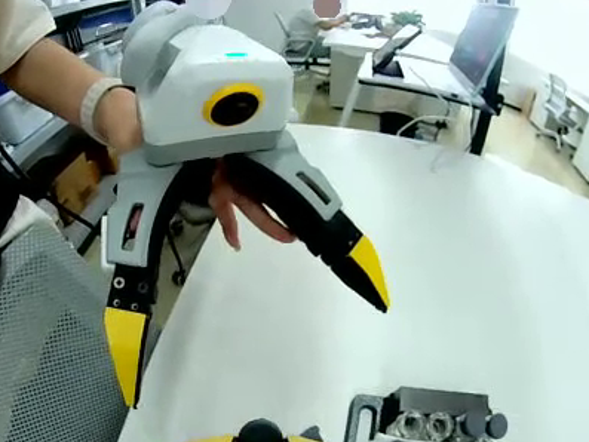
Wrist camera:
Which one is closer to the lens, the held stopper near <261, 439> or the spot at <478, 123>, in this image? the held stopper near <261, 439>
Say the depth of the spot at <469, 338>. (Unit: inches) About 10.6 in.
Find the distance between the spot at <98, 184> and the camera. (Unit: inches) Close to 63.2 in.
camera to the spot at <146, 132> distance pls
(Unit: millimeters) Its depth is about 136 mm.
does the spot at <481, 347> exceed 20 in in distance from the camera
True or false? False
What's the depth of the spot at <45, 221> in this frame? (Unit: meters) Roughly 0.202 m from the viewpoint.
